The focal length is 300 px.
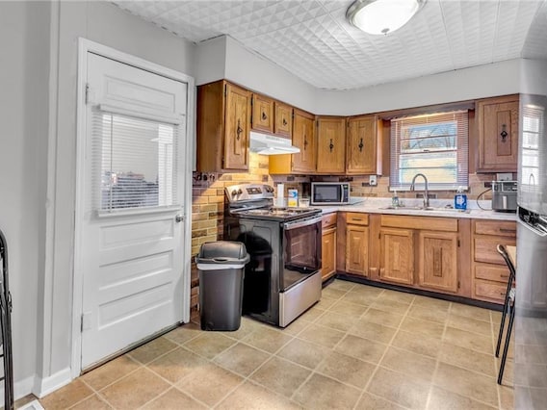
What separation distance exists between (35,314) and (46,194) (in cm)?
70

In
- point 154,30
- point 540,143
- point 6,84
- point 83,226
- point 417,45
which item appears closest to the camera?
point 540,143

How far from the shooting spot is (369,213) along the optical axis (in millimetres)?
3576

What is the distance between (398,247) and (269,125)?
77.8 inches

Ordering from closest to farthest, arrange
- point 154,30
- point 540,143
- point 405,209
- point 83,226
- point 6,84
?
point 540,143, point 6,84, point 83,226, point 154,30, point 405,209

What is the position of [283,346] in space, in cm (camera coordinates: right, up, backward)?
(8, -107, -228)

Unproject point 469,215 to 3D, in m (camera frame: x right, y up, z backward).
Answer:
(1.96, -0.10, -3.04)

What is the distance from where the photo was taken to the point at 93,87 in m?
1.94

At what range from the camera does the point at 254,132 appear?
289 centimetres

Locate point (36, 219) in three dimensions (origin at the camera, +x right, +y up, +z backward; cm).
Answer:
(-138, -9, -173)

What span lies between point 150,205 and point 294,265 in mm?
1334

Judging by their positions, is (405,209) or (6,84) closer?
(6,84)

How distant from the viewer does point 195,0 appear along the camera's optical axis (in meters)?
2.01

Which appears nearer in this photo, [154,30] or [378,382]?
[378,382]

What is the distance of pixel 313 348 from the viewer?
2.26 metres

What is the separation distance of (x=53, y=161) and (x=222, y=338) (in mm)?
1716

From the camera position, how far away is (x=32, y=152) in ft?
5.61

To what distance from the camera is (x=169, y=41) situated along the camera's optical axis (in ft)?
7.90

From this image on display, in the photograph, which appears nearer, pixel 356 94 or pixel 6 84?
pixel 6 84

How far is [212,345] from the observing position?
2289mm

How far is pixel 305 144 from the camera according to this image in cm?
379

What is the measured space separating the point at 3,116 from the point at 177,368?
1805 mm

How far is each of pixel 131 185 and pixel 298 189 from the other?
2450 mm
